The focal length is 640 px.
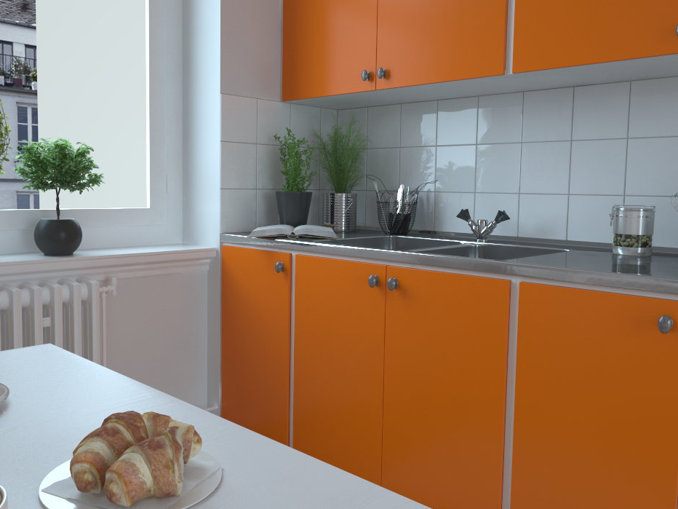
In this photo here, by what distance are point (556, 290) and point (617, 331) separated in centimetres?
17

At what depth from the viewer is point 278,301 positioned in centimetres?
234

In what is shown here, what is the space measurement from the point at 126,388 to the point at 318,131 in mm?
2164

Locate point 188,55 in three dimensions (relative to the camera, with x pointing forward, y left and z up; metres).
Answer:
(2.64, 0.63, 0.82)

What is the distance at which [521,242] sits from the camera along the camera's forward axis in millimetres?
2373

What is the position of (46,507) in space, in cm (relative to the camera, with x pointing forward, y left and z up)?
(56, 25, -22)

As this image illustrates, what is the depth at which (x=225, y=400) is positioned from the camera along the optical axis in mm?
2606

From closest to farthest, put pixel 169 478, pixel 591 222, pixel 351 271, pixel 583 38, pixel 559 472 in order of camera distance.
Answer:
pixel 169 478 → pixel 559 472 → pixel 583 38 → pixel 351 271 → pixel 591 222

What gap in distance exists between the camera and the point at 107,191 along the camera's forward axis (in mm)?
2464

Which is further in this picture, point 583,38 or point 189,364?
point 189,364

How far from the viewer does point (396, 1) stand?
2279 mm

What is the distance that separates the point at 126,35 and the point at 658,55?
186cm

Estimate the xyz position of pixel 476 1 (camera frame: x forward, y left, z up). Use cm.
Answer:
(206, -44, 81)

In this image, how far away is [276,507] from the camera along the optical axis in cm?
57

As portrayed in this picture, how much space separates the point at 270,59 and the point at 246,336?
1.15 metres

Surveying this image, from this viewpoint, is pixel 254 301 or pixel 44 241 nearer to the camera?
pixel 44 241

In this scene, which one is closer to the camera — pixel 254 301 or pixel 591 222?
pixel 591 222

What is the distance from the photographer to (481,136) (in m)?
2.49

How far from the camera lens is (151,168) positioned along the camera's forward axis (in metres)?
2.58

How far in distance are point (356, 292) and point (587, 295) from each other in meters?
0.74

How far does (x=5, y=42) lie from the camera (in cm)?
215

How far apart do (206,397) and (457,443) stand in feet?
4.00

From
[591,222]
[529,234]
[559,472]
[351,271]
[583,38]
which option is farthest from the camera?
[529,234]
